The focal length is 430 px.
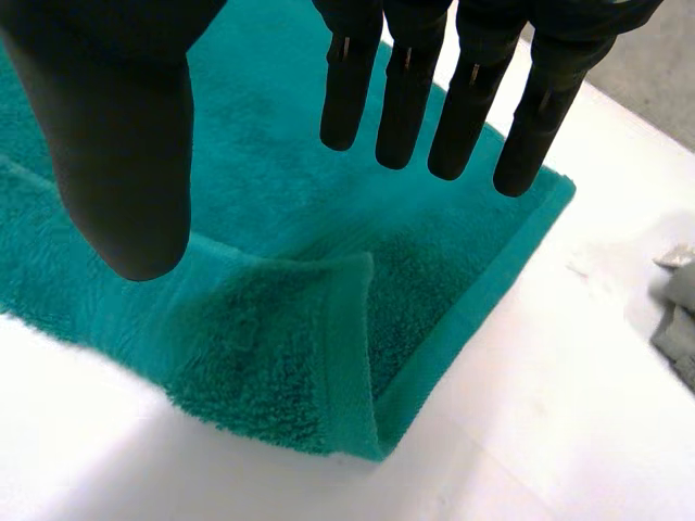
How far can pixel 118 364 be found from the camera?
15.9 cm

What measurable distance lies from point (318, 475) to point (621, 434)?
0.509ft

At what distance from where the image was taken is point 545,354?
0.734 ft

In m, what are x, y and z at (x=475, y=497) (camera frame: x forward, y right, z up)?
(0.173, 0.054, -0.098)

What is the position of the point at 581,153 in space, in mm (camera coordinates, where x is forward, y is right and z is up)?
(401, 224, 98)

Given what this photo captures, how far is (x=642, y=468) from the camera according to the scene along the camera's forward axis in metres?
0.204

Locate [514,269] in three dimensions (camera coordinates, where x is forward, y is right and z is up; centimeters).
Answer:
(24.8, 9.9, -0.7)

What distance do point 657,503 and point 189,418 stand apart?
21.3 centimetres

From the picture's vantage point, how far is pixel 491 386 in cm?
20.0

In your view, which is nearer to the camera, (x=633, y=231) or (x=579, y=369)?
(x=579, y=369)

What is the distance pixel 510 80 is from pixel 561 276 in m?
0.304

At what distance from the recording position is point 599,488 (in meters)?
0.191

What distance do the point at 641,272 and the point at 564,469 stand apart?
0.180 metres

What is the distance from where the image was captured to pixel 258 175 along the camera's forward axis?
23.6 cm

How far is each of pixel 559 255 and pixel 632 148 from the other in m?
0.274

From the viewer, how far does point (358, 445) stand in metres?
0.167

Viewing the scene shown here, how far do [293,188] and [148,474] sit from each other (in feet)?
0.487

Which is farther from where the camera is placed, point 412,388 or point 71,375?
point 412,388

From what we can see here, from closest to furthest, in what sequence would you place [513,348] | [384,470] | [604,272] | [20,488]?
[20,488]
[384,470]
[513,348]
[604,272]

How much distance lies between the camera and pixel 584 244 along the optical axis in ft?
0.979

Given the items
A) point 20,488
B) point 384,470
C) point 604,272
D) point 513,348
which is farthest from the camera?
point 604,272

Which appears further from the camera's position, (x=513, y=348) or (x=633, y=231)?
(x=633, y=231)

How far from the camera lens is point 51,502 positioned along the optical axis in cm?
13.9
